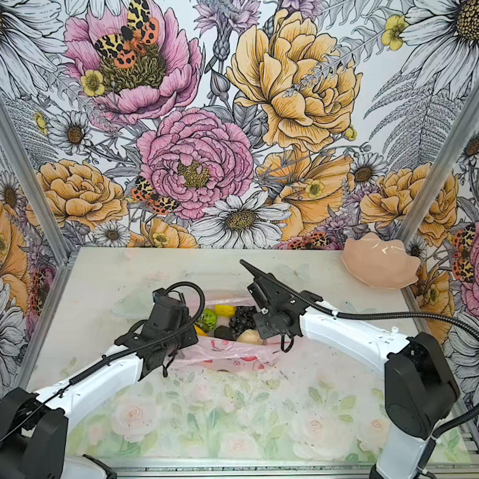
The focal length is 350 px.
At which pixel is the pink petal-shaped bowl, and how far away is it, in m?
(382, 262), 1.210 m
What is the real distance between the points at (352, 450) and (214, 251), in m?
0.756
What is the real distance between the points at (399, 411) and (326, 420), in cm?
40.5
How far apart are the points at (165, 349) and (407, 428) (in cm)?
41.8
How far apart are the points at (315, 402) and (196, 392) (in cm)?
30.9
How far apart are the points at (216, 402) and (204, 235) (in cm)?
58.0
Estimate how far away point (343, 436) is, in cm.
84.7
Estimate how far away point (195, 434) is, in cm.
84.5
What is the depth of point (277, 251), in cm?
127.4
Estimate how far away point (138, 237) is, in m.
1.236
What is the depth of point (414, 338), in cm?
51.4
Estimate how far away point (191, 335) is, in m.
0.792
